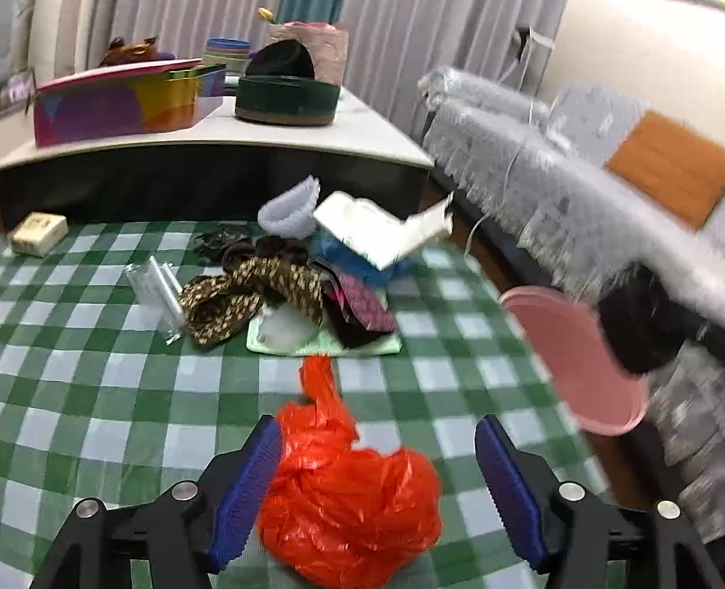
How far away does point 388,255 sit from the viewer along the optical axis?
0.322m

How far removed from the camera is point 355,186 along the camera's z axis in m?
0.399

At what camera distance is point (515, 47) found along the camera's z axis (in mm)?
1736

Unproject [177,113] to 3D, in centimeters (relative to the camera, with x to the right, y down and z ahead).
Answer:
(-21.4, -21.4, 34.0)

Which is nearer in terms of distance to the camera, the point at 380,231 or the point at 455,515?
the point at 455,515

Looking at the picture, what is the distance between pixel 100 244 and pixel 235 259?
183mm

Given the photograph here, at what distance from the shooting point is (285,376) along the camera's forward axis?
242 millimetres

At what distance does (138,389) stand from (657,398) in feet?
2.577

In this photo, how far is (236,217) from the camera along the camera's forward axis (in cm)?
39.1

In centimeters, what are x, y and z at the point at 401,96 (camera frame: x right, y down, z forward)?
(21.7, -118.9, 190.7)

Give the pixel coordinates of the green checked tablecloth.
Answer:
(59,404)

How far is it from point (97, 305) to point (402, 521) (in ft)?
0.962

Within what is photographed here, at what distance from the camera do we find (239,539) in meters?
0.065

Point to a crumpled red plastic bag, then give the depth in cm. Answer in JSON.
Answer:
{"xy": [348, 518], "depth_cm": 12.7}

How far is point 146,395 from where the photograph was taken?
202 millimetres

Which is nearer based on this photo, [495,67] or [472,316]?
[472,316]

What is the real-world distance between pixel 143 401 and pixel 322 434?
12.8 cm

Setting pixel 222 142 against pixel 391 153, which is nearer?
pixel 222 142

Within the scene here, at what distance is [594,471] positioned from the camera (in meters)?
0.215

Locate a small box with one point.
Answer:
(38, 234)
